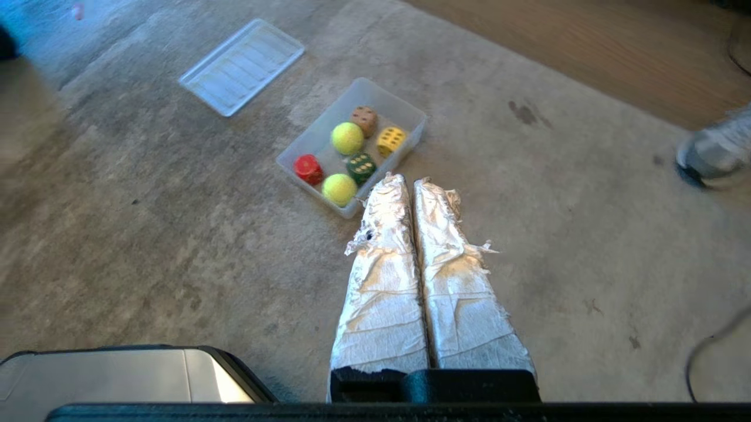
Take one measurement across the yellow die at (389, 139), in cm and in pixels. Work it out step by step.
Physical size ≈ 6.2 cm
Endpoints: (378, 151), (400, 129)
Size in pixels = √((400 - 378)² + (151 - 129)²) = 31 px
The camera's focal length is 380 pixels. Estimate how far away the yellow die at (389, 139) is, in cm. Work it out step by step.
Distance = focal length · physical size / size in pixels = 380 · 6.2 / 31 = 76.0 cm
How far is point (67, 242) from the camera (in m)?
0.768
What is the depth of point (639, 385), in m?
0.617
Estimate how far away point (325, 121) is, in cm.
79.0
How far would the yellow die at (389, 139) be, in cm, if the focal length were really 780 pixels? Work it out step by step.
Distance = focal length · physical size / size in pixels = 780 · 6.2 / 31 = 156.0 cm
